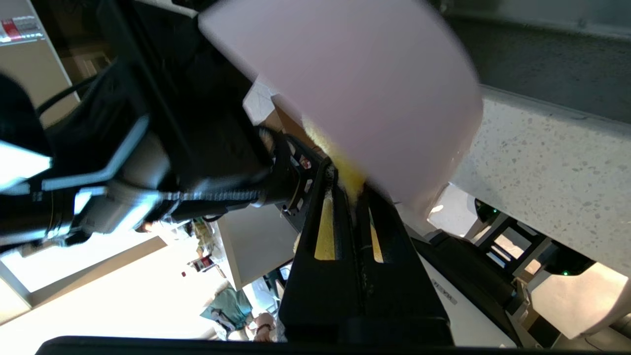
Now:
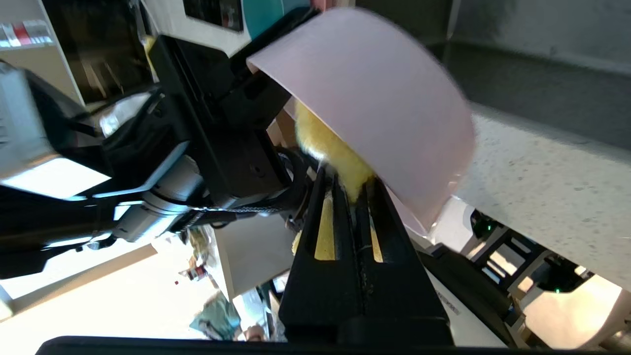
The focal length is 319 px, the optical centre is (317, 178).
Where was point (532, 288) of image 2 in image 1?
[539, 270]
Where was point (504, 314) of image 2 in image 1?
[505, 302]
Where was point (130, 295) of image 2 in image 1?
[142, 287]
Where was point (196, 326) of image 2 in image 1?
[208, 315]
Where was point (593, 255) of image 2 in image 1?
[594, 242]
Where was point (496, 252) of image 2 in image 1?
[501, 236]
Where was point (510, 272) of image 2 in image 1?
[516, 255]
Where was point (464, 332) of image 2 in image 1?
[463, 321]
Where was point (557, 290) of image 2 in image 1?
[565, 272]
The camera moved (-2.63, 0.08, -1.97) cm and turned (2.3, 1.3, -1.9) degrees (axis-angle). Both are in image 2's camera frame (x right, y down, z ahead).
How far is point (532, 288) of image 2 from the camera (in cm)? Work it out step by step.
Same point in image 1: (539, 270)
Lens distortion: small
With the camera's turn undone = (539, 270) rotated by (-2.3, -1.3, 1.9) degrees = (528, 290)
Parallax in x = 528 - 532 = -4 px, too small to triangulate
Depth ≈ 101.1 cm
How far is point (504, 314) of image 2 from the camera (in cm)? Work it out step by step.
Same point in image 1: (505, 302)
Lens distortion: small
With the camera's turn undone = (505, 302) rotated by (-2.3, -1.3, 1.9) degrees = (494, 321)
Parallax in x = 494 - 504 = -10 px
Pixels from centre = 494 - 317 = 177 px
Depth = (focal length * move right - pixels from centre * move ahead) / parallax = (319 * (-2.63) - 177 * (-1.97)) / (-10) = (-838.97 - (-348.69)) / (-10) = -490.28 / (-10) = 49.0 cm
